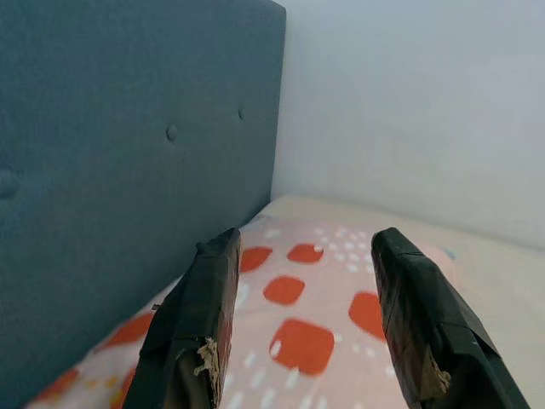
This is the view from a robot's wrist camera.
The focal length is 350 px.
Operator: Tell me how far into the scene pixel (501, 371) sits, measured from the camera. Give it in millimeters.
Robot: 60 millimeters from the camera.
Operator: Tell me how far into the scene pixel (14, 128) sits, measured from the camera. Give it in millimeters.
Robot: 252 millimeters from the camera.
Operator: Tell me how far into the scene pixel (272, 178) sits, measured from the camera. Give it in millimeters.
Robot: 872 millimeters from the camera.
Operator: Tell me how far into the scene pixel (257, 123) sits, measured from the camera. Give it in millimeters.
Robot: 702 millimeters from the camera.
Operator: Tell me how far into the scene pixel (15, 373) sits, measured from the camera. Give it in millimeters.
Robot: 299 millimeters from the camera.
Operator: Tell me how far into the scene pixel (256, 382) sits, measured from the camera. Give it in millimeters.
Robot: 254 millimeters from the camera.
Operator: How far from pixel (14, 128) is pixel (501, 371)? Give it in millimeters.
Robot: It's about 307 millimeters.
Operator: Does pixel (219, 164) lie beyond 300 millimeters of the camera?
Robot: yes
